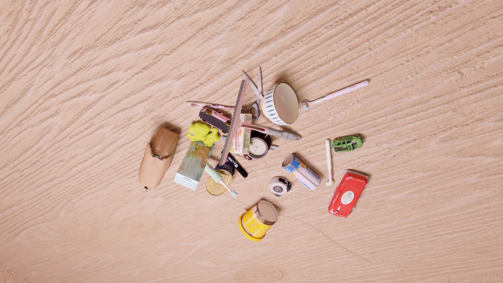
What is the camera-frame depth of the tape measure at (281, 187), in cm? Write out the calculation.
Opposite edges: (268, 186), (291, 186)
Physical size across the view ≈ 7.9 cm
Size in the image = 291 - 268 = 23 px
Focal length ≈ 360 px
Distance from the camera = focal length × physical size / size in the image = 360 × 7.9 / 23 = 123.7 cm
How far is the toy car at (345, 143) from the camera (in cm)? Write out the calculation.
Opposite edges: (332, 146), (363, 140)
Physical size across the view ≈ 9.4 cm
Size in the image = √((363 - 332)² + (146 - 140)²) = 32 px
Distance from the camera = focal length × physical size / size in the image = 360 × 9.4 / 32 = 105.8 cm
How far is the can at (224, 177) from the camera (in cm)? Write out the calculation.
Opposite edges: (217, 164), (217, 195)
Physical size across the view ≈ 11.0 cm
Size in the image = 195 - 164 = 31 px
Distance from the camera = focal length × physical size / size in the image = 360 × 11.0 / 31 = 127.7 cm
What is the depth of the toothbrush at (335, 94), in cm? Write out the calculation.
Opposite edges: (301, 106), (367, 80)
Physical size across the view ≈ 19.4 cm
Size in the image = √((367 - 301)² + (106 - 80)²) = 71 px
Distance from the camera = focal length × physical size / size in the image = 360 × 19.4 / 71 = 98.4 cm
